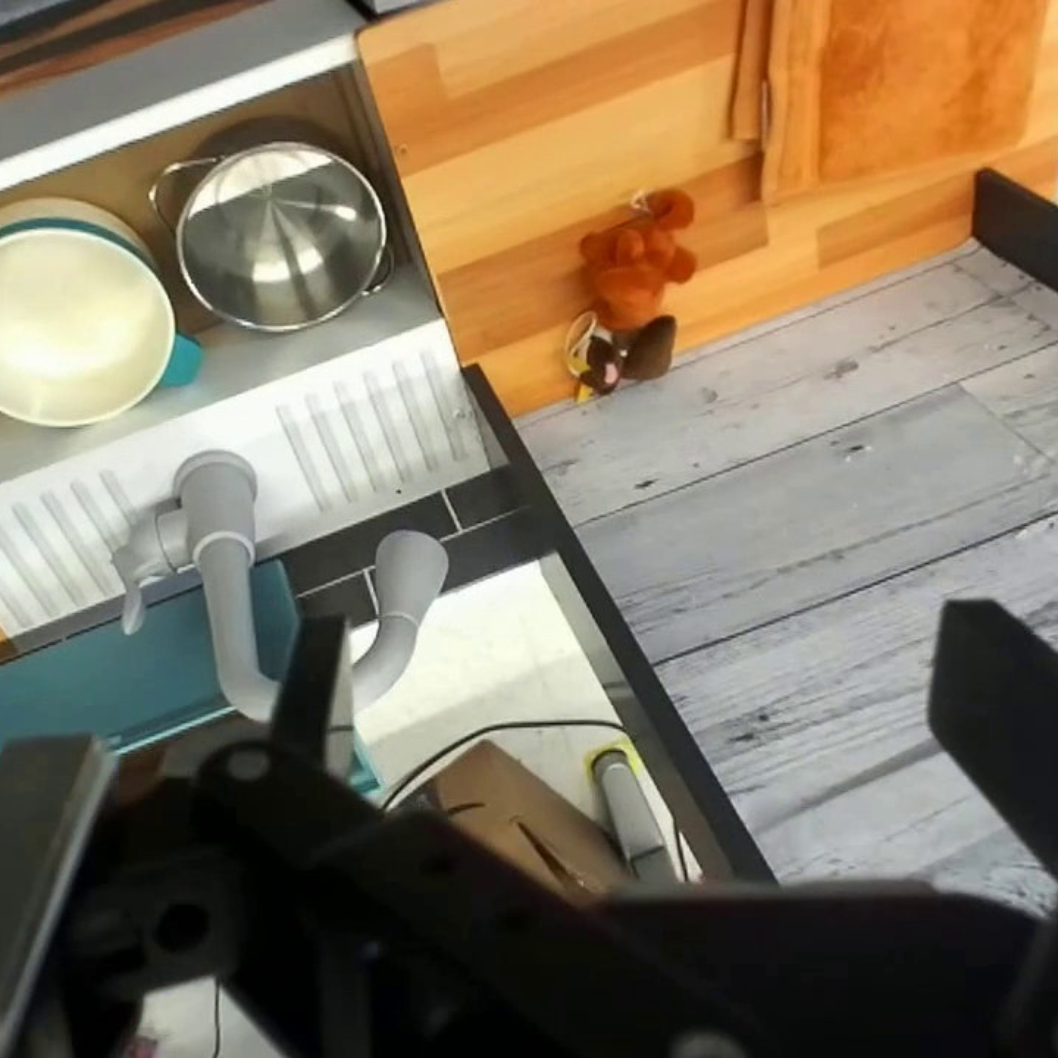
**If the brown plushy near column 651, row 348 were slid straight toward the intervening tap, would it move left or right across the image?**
left

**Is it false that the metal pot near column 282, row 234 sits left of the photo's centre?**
no

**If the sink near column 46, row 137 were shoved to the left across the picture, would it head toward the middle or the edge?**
the edge

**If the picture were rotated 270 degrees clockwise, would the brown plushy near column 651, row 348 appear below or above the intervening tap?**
above

